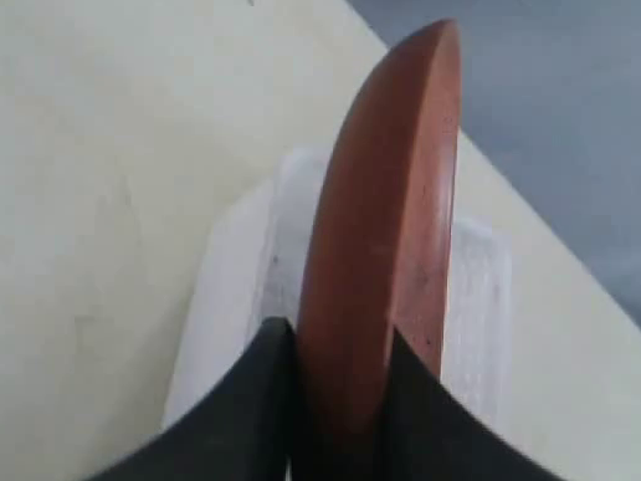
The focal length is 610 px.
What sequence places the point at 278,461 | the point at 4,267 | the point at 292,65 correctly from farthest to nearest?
the point at 292,65 → the point at 4,267 → the point at 278,461

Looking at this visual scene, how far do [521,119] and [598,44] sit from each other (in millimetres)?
166

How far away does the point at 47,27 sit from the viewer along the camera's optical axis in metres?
0.303

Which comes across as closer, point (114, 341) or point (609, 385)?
point (114, 341)

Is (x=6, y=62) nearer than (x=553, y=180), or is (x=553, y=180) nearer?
(x=6, y=62)

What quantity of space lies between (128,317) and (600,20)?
68.4 cm

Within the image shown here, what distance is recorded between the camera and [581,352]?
1.673 ft

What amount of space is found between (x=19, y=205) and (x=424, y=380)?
249 mm

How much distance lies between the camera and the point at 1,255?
27.8 centimetres

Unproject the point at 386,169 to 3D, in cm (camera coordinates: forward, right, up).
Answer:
(10.2, 1.1, 1.2)

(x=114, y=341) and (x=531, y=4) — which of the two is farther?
(x=531, y=4)

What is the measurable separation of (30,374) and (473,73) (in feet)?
2.523

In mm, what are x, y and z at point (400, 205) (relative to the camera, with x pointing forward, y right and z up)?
(100, 13, 6)

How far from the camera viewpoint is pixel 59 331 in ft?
0.944

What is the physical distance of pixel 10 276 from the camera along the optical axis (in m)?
0.279

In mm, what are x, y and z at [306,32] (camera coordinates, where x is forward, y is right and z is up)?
(396, -9, 136)

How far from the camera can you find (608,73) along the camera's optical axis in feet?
2.577

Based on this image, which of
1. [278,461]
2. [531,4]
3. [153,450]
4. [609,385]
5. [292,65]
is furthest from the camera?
[531,4]

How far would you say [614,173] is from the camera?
886mm

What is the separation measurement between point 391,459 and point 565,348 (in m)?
0.460

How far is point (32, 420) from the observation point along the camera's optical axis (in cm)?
27.7

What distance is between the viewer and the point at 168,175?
1.077 feet
